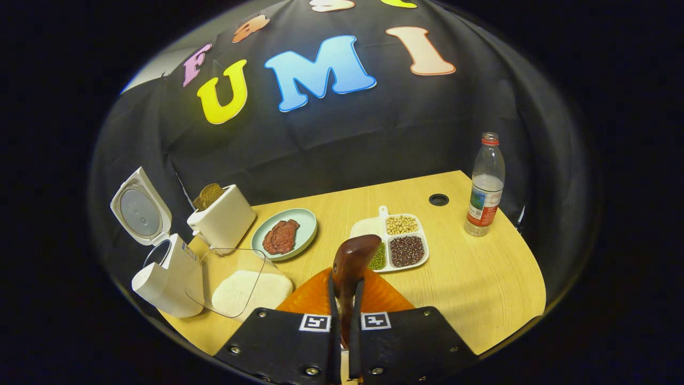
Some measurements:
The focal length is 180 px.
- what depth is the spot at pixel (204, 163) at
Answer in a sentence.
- I'd say 59.4 cm.
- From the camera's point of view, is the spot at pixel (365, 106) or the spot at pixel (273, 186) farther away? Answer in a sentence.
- That would be the spot at pixel (273, 186).
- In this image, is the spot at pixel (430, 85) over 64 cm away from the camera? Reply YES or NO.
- NO
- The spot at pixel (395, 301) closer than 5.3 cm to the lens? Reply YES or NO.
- NO
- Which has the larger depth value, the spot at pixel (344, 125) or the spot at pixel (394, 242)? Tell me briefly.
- Probably the spot at pixel (344, 125).
